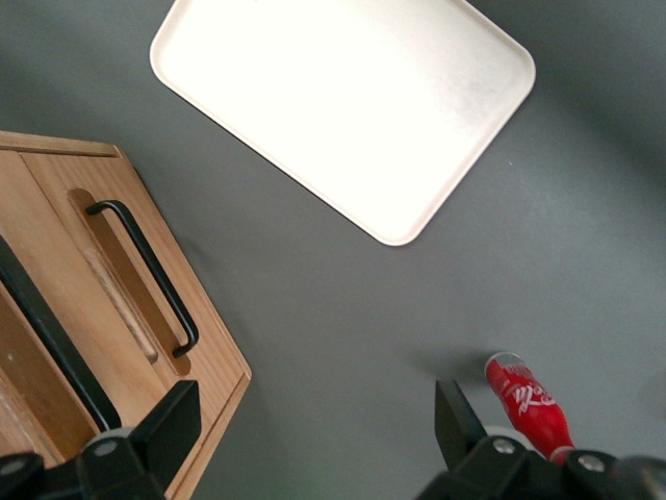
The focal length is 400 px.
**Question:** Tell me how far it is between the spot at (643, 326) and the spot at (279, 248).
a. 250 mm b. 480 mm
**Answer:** b. 480 mm

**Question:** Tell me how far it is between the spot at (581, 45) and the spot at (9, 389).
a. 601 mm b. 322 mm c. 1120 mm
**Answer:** a. 601 mm

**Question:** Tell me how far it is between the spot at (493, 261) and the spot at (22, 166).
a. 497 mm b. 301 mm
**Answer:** a. 497 mm

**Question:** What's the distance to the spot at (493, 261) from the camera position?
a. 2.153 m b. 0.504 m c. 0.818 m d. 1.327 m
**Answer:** b. 0.504 m

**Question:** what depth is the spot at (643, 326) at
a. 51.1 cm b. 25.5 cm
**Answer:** a. 51.1 cm

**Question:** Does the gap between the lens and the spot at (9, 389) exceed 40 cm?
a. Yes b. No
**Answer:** b. No

